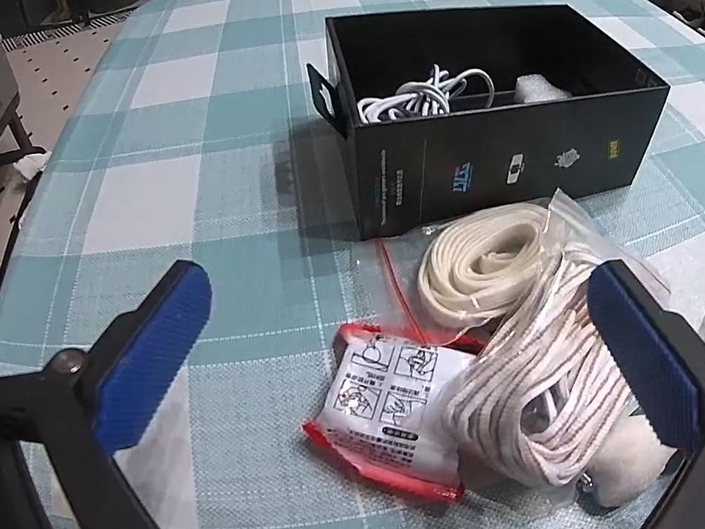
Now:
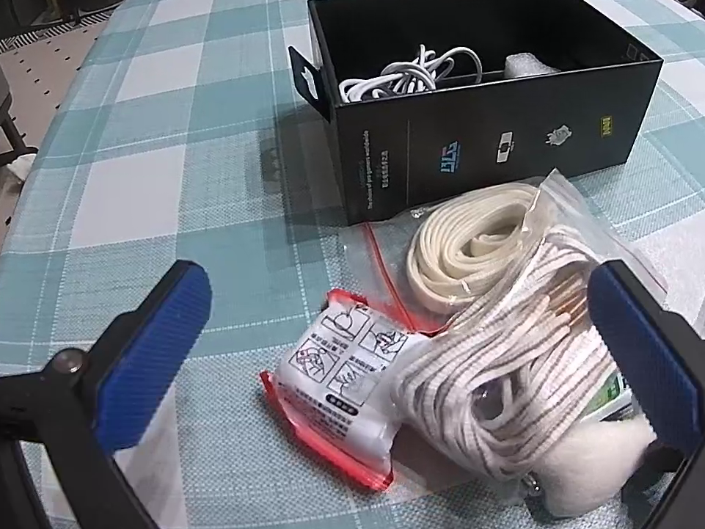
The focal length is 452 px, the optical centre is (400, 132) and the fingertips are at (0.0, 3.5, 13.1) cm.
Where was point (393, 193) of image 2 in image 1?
[406, 210]
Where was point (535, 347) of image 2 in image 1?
[569, 359]
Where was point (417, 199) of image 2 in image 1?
[428, 217]
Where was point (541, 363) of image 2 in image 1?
[576, 373]
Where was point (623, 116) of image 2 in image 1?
[630, 139]
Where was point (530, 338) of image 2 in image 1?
[563, 352]
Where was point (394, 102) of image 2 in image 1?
[411, 123]
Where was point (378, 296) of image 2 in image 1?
[390, 311]
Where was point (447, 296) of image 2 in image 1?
[457, 311]
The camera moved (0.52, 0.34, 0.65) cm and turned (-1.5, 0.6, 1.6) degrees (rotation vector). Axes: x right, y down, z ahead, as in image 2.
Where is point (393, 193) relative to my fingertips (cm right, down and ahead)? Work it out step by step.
Same point in image 1: (406, 210)
Lens distortion: too large to triangulate
Depth ≈ 21.4 cm
Right of the camera = (x − centre x) × depth / focal length = (393 − 400) × 21.4 / 452 = -0.3 cm
Down from the camera = (y − centre y) × depth / focal length = (193 − 132) × 21.4 / 452 = 2.9 cm
Offset = (right, down, depth) − fingertips = (-0.3, 2.9, 21.4) − (0.0, 3.5, 13.1) = (-0.3, -0.6, 8.3) cm
Between the fingers? no
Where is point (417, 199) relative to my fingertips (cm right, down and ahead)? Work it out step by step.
Same point in image 1: (428, 217)
Lens distortion: small
Corrected for the turn = (428, 217) rotated by (1.5, -0.6, -1.6) degrees = (425, 204)
Disparity in x = 425 − 417 = 8 px, too small to triangulate
Depth ≈ 22.1 cm
Right of the camera = (x − centre x) × depth / focal length = (417 − 400) × 22.1 / 452 = 0.8 cm
Down from the camera = (y − centre y) × depth / focal length = (199 − 132) × 22.1 / 452 = 3.3 cm
Offset = (right, down, depth) − fingertips = (0.8, 3.3, 22.1) − (0.0, 3.5, 13.1) = (0.8, -0.2, 9.0) cm
Between the fingers? no
